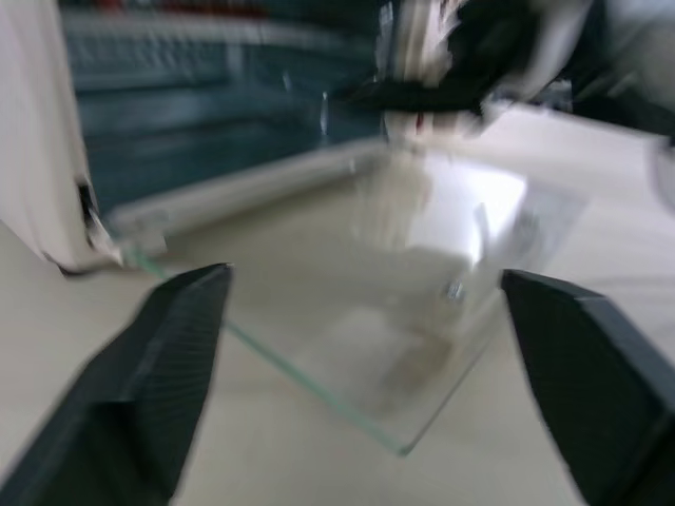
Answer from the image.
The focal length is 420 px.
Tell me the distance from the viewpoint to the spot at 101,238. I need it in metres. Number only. 0.205
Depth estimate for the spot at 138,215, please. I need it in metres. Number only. 0.212
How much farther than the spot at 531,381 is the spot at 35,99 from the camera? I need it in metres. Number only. 0.086
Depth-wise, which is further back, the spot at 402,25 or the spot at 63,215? spot at 402,25
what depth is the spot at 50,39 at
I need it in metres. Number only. 0.163
